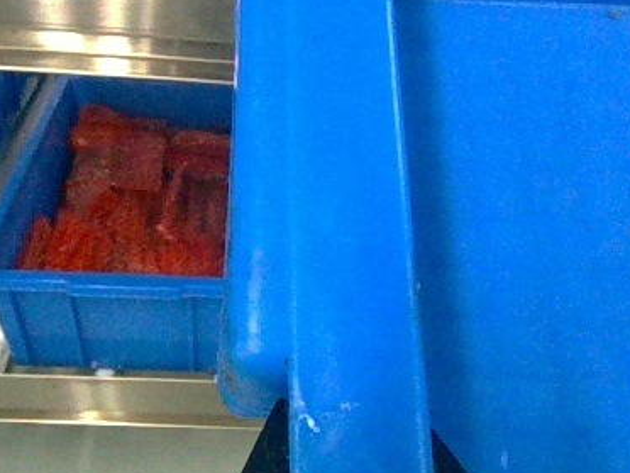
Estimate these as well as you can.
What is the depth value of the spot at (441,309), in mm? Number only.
247

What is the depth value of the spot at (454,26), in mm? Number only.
301

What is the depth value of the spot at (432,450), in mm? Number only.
79

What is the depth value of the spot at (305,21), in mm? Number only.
95

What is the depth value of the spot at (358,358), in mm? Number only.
75

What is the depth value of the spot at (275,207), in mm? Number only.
82

